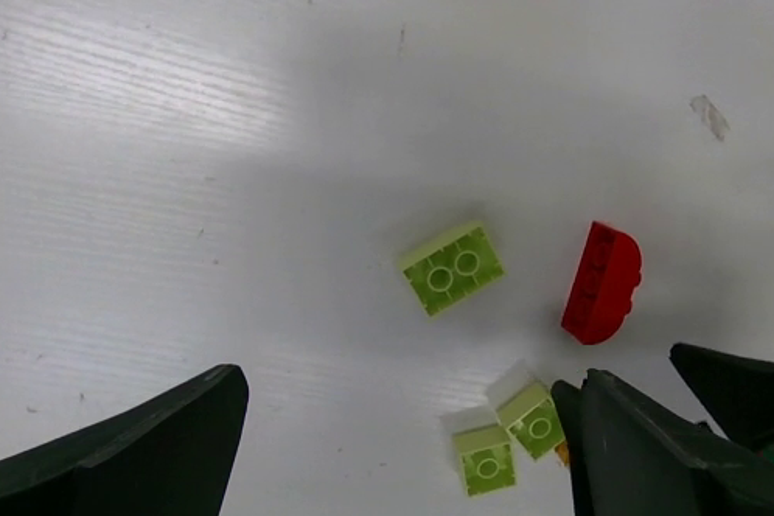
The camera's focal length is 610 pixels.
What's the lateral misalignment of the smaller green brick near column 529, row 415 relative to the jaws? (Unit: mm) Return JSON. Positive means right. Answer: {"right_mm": 64}
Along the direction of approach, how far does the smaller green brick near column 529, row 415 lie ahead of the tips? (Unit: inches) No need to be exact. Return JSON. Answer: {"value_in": 4}
